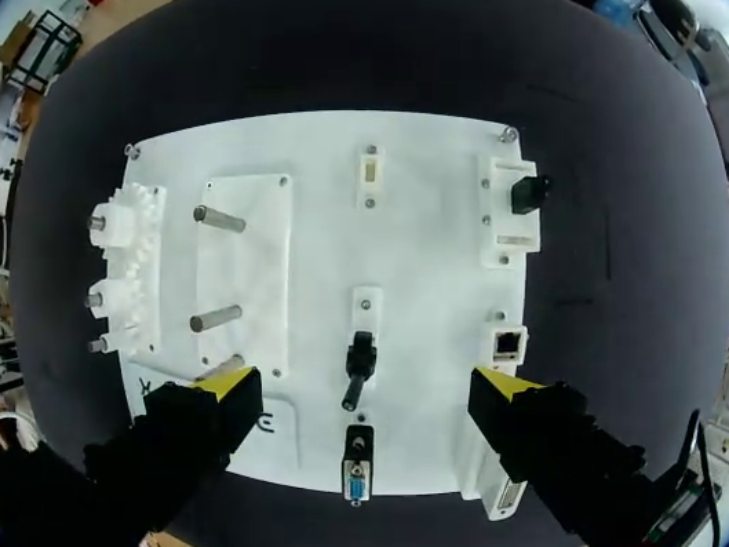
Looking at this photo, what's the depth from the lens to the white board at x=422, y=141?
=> 15.7cm
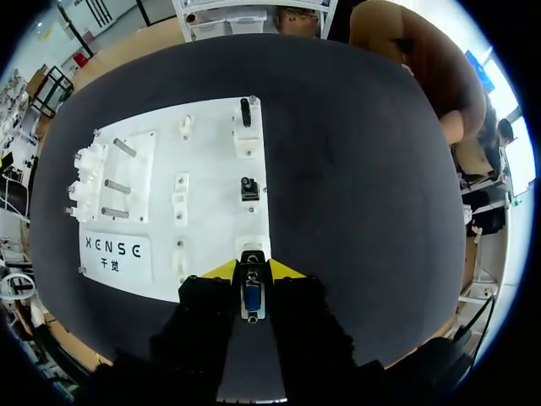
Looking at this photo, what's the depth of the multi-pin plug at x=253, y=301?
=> 9.4cm
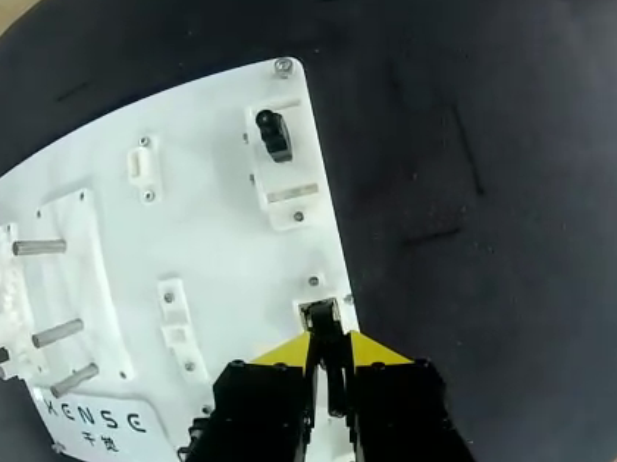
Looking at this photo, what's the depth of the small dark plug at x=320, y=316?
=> 11.8cm
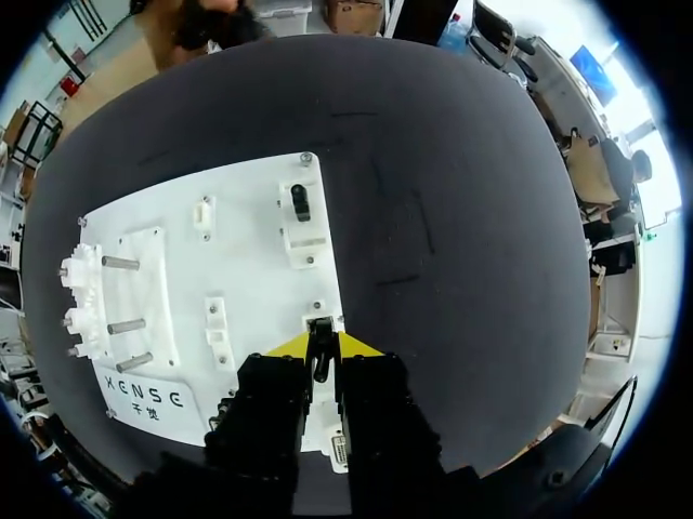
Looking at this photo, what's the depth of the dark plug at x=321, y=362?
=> 9.7cm
